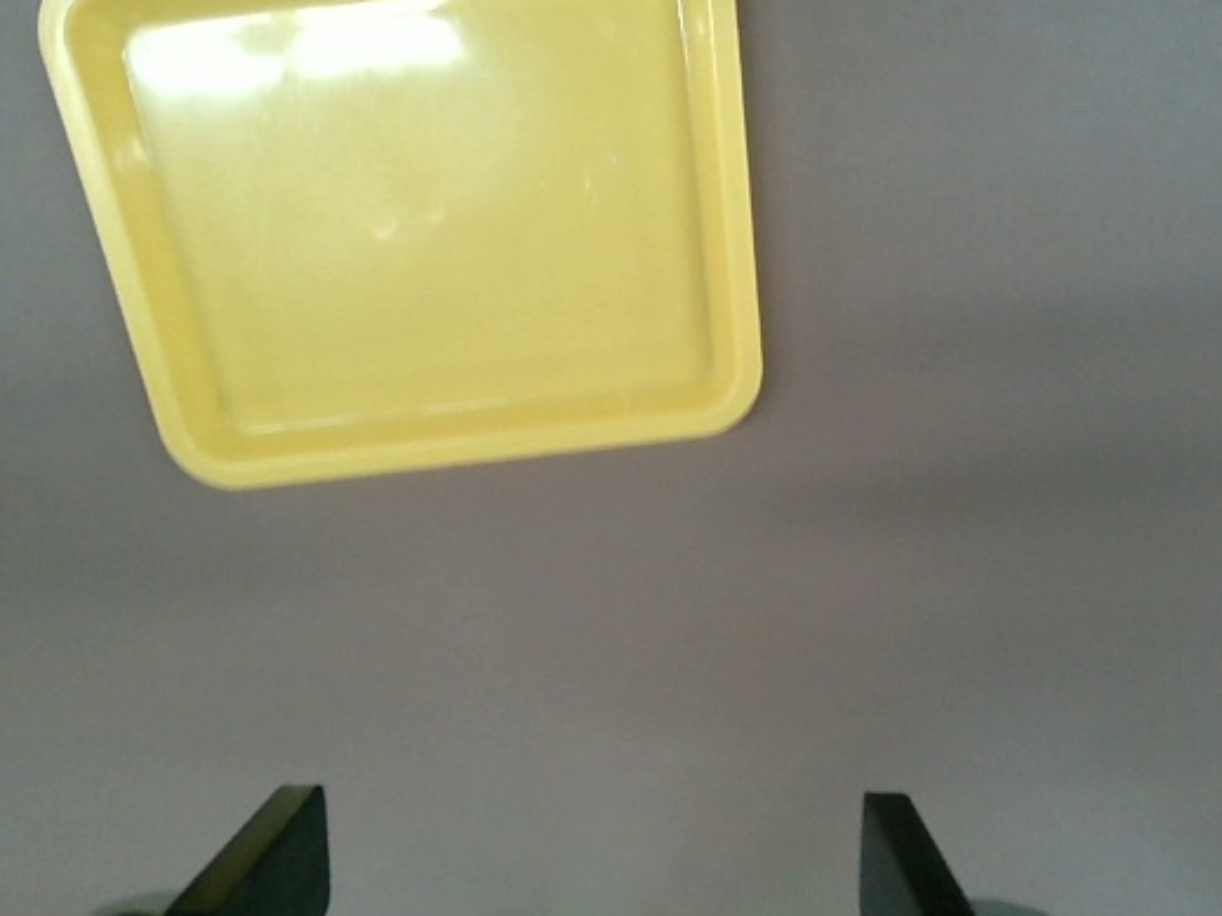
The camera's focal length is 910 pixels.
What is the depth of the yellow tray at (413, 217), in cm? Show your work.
Real size ~ 33.5 cm
Edges: (96, 232), (744, 158)
Size in pixels = sqrt((744 - 96)**2 + (232 - 158)**2) = 652 px
Distance from the camera = focal length * real size / size in pixels = 910 * 33.5 / 652 = 46.8 cm
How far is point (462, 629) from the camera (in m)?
0.577
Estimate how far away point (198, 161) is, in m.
0.481
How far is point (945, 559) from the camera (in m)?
0.570
